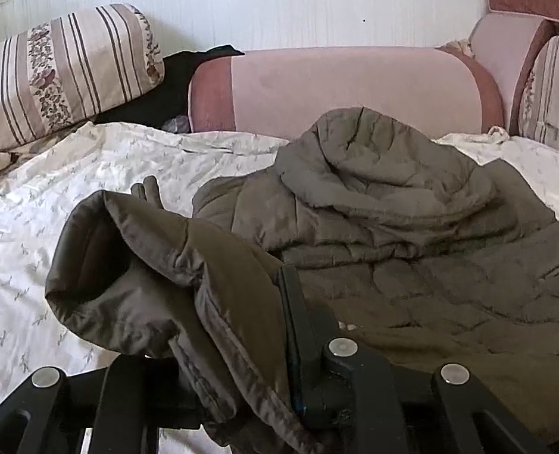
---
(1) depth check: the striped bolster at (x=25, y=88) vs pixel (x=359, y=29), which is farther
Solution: pixel (x=359, y=29)
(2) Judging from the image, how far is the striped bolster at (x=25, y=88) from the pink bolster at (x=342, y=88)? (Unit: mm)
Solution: 705
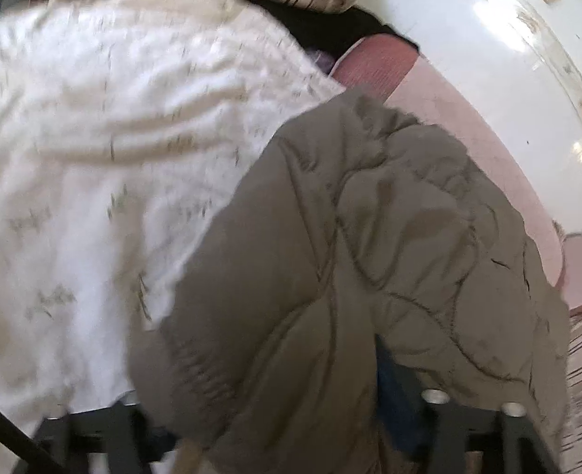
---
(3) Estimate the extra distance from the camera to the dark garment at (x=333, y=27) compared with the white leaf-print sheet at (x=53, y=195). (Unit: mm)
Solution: 324
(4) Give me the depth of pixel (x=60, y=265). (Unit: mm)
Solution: 100
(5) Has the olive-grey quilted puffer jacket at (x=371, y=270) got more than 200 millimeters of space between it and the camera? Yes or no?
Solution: No
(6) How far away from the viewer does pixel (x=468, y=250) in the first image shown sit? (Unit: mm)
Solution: 392
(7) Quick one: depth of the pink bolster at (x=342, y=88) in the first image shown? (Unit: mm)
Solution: 773
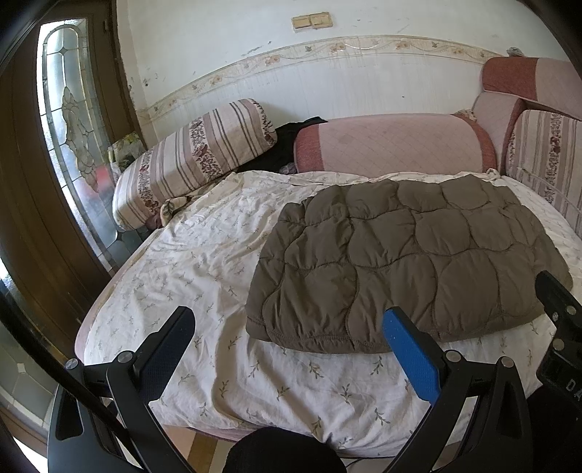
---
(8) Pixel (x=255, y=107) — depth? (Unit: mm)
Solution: 729
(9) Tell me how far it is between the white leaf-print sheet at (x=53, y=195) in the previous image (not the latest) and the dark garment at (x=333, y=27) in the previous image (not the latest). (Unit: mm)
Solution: 539
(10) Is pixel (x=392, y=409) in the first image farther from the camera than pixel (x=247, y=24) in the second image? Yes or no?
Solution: No
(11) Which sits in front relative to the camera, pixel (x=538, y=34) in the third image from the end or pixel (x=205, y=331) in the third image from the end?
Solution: pixel (x=205, y=331) in the third image from the end
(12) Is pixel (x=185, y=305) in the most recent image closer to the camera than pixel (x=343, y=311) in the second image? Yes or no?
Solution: No
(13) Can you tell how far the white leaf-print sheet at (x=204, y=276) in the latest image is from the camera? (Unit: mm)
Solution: 439
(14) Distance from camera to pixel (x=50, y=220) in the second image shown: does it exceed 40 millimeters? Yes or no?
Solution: Yes
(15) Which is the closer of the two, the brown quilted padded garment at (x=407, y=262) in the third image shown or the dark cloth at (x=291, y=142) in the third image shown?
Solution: brown quilted padded garment
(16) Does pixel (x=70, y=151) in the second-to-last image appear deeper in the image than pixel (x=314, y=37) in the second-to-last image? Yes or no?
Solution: No
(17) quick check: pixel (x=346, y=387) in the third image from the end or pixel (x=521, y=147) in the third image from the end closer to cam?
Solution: pixel (x=346, y=387) in the third image from the end
